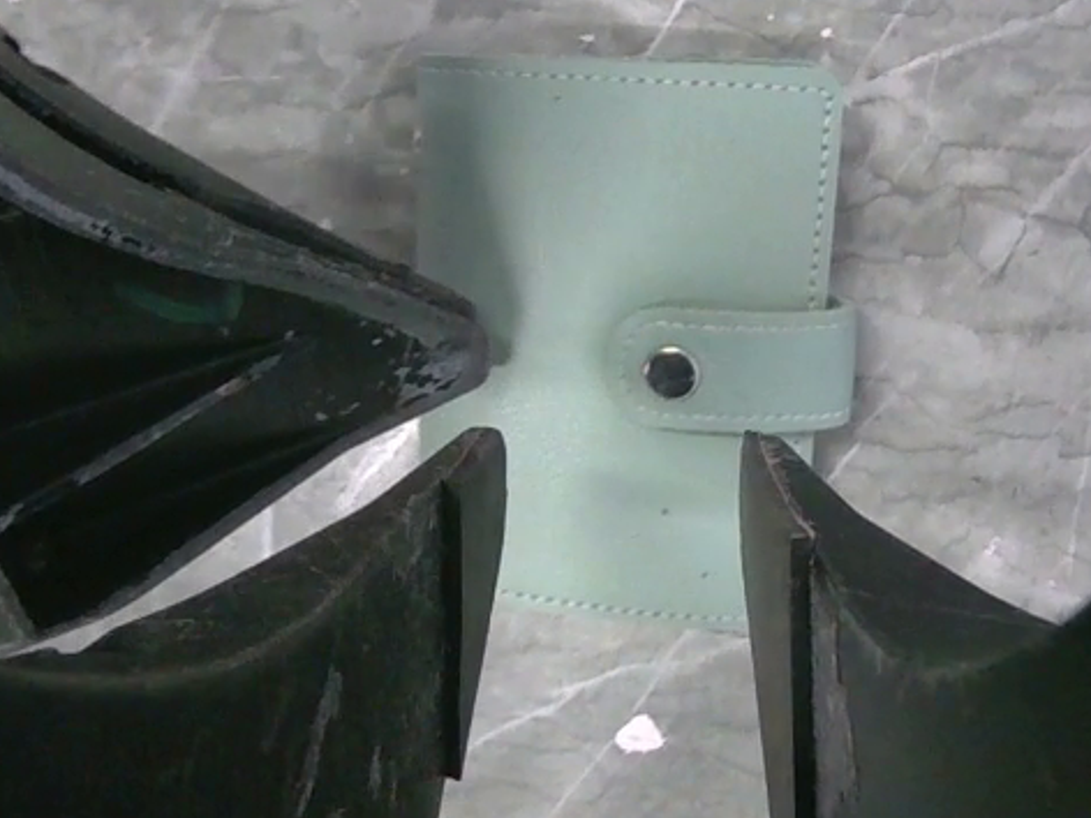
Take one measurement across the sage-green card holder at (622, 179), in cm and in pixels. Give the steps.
True span: about 10.7 cm
Opposite edges: (637, 63), (637, 615)
Span in pixels = 615 - 63 = 552 px
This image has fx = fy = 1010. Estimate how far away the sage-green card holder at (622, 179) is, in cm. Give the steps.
Depth = focal length * true span / span in pixels = 1010 * 10.7 / 552 = 19.6 cm
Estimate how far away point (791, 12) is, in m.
0.18
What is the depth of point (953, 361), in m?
0.19
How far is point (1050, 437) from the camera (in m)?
0.19
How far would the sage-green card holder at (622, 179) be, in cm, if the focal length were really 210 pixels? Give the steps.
Depth = focal length * true span / span in pixels = 210 * 10.7 / 552 = 4.1 cm
